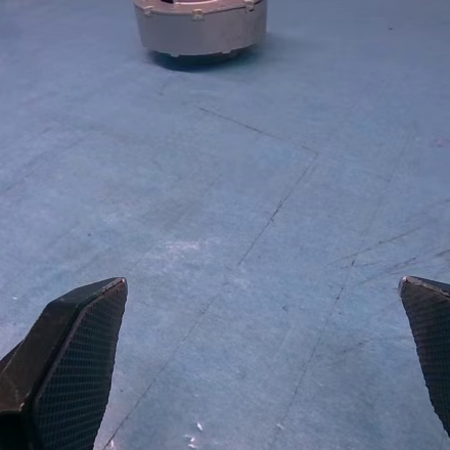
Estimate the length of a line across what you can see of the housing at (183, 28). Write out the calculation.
Actual span ≈ 9.0 cm
Edge pixels: (138, 28), (265, 28)
Apparent span = 265 - 138 = 127 px
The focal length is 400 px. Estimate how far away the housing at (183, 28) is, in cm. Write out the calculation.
Depth = focal length × actual span / apparent span = 400 × 9.0 / 127 = 28.3 cm
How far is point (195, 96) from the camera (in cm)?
25.4
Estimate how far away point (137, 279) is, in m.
0.151
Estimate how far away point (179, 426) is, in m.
0.112
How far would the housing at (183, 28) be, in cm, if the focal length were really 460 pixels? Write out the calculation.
Depth = focal length × actual span / apparent span = 460 × 9.0 / 127 = 32.6 cm
